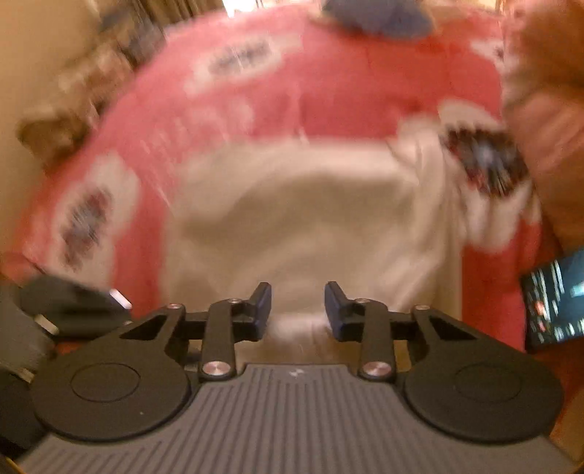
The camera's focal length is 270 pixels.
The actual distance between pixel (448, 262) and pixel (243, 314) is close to 7.2 inches.
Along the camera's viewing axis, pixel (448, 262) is 8.0 inches out.
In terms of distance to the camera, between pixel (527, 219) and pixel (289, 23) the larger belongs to pixel (289, 23).
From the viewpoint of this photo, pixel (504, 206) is 8.7 inches away.
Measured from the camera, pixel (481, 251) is 8.3 inches away.
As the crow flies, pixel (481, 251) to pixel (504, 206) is 2.5 inches.
